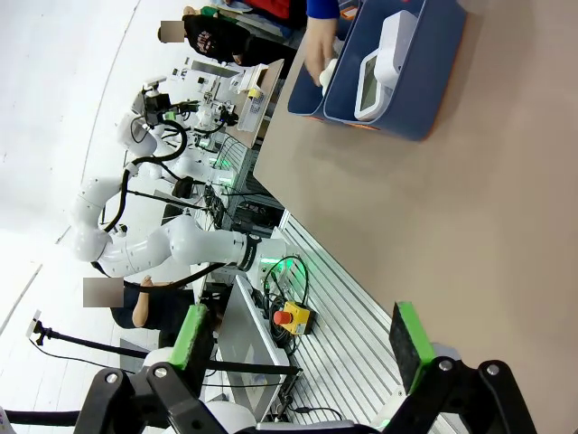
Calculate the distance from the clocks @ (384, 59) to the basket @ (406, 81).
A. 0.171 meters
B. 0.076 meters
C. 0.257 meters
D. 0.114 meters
B

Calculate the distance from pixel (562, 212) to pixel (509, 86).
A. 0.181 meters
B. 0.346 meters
A

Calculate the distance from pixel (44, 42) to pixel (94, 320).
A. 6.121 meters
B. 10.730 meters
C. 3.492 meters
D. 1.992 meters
C

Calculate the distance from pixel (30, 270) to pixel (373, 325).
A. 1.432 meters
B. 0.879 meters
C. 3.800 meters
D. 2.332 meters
C

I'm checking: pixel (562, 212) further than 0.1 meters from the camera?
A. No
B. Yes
B

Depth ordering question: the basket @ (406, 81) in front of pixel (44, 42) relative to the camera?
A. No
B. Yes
B

